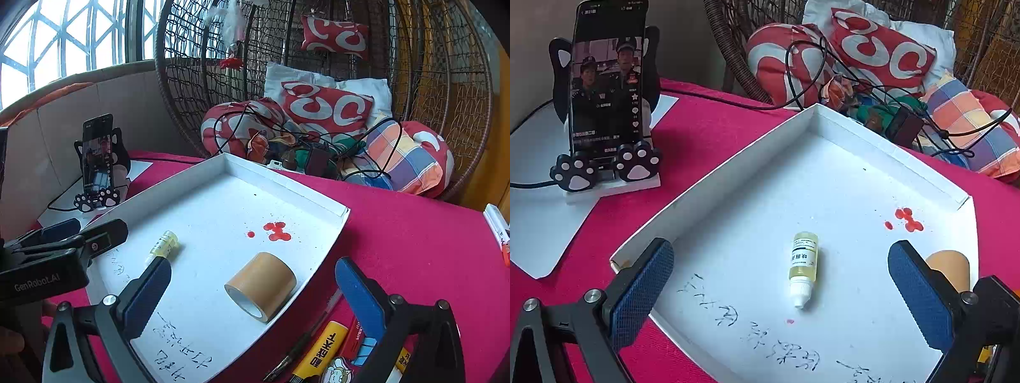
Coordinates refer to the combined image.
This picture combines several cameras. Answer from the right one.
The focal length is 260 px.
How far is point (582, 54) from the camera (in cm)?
15.8
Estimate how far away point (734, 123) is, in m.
0.319
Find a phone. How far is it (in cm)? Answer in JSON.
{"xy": [610, 74], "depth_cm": 17.5}
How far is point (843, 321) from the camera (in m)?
0.167
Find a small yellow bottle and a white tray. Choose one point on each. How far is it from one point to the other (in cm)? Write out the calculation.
Small yellow bottle: pixel (803, 267), depth ≈ 17.5 cm
White tray: pixel (742, 157), depth ≈ 22.4 cm
Difference in the image plane ≈ 9.4 cm
Depth difference = 22.4 − 17.5 = 4.9 cm
Straight-line distance = √(difference in the image plane² + depth difference²) = √(9.4² + 4.9²) = 10.6 cm
